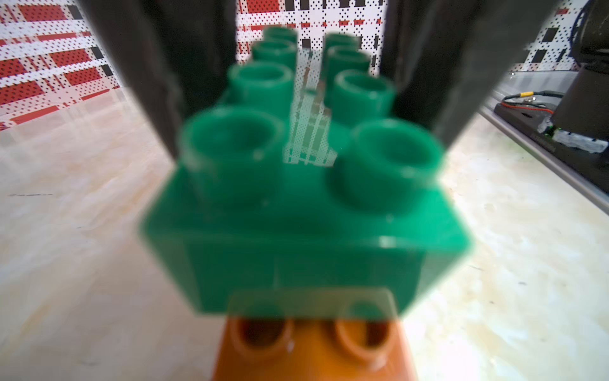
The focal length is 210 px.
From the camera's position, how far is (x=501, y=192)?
0.179m

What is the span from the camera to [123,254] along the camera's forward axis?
0.480ft

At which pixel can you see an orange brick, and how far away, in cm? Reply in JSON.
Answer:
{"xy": [312, 356], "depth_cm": 3.6}

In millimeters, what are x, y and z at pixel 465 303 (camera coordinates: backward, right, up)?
(-115, 84, -58)

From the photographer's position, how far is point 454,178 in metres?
0.195

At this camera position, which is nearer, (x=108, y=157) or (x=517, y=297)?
(x=517, y=297)

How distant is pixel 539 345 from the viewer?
0.099 meters

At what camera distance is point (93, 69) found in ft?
1.555

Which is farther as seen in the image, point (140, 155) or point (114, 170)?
point (140, 155)

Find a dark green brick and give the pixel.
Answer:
(307, 230)

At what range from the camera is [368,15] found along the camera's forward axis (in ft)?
1.417

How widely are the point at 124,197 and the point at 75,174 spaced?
0.089 meters

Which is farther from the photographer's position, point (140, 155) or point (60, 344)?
point (140, 155)

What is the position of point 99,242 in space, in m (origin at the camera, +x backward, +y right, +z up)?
(-0.155, -0.152, -0.037)

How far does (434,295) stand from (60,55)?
70.4 centimetres

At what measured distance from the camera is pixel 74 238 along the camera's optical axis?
158 millimetres

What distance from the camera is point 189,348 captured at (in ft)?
0.340

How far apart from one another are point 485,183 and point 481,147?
0.068m

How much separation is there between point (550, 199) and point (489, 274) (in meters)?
0.105
